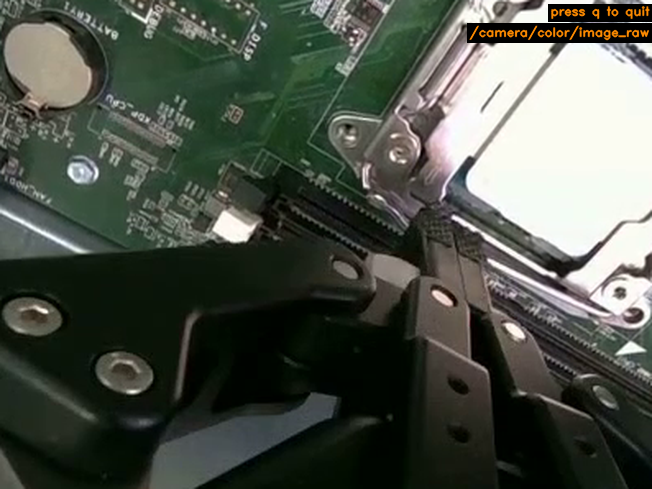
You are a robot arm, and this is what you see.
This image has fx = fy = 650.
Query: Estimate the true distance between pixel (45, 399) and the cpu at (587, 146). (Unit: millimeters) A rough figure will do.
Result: about 124 millimeters
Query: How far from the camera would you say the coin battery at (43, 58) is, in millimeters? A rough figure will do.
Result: about 157 millimeters
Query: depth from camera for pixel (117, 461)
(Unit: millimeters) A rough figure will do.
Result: about 70 millimeters
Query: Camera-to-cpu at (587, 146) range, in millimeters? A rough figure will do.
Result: about 147 millimeters
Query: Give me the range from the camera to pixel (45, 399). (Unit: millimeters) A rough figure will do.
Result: about 69 millimeters
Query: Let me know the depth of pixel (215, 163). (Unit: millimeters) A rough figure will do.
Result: about 170 millimeters
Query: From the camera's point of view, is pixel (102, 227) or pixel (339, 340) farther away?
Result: pixel (102, 227)
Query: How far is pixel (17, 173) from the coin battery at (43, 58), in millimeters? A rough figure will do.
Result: about 37 millimeters
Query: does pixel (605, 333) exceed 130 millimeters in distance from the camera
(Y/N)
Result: Y
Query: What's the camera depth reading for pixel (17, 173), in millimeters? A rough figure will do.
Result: about 180 millimeters
